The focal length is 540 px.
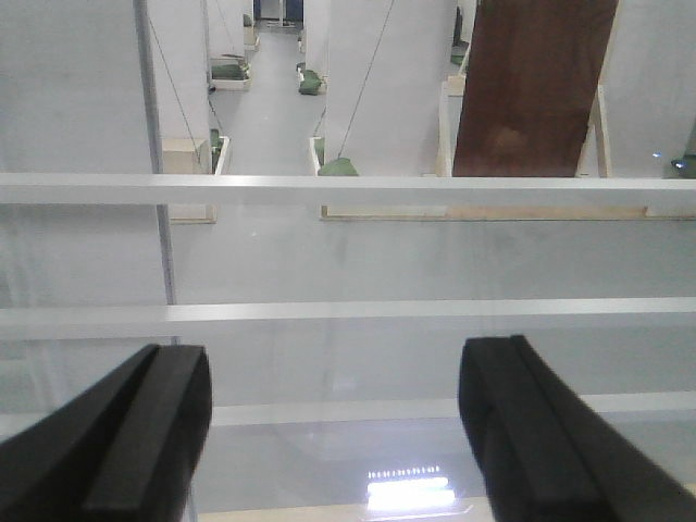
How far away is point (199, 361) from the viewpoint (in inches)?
4.15

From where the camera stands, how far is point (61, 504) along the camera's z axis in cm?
6.8

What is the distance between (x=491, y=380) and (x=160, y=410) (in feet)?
0.189

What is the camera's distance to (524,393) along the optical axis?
9.3 centimetres

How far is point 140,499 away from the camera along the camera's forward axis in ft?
0.233

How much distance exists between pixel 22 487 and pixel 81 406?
2.4cm

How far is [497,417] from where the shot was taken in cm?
8.9

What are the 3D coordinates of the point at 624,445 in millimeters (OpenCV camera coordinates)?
(41, 29, 78)

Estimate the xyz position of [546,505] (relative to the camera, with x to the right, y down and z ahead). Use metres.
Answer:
(0.026, 0.034, 0.069)

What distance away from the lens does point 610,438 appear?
0.261 feet

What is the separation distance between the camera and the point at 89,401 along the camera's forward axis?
0.289 ft

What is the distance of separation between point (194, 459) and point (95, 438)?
0.092 feet

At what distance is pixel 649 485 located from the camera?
0.069 m

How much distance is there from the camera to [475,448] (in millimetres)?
104

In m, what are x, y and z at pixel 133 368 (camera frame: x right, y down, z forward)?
(-0.038, 0.024, 0.100)
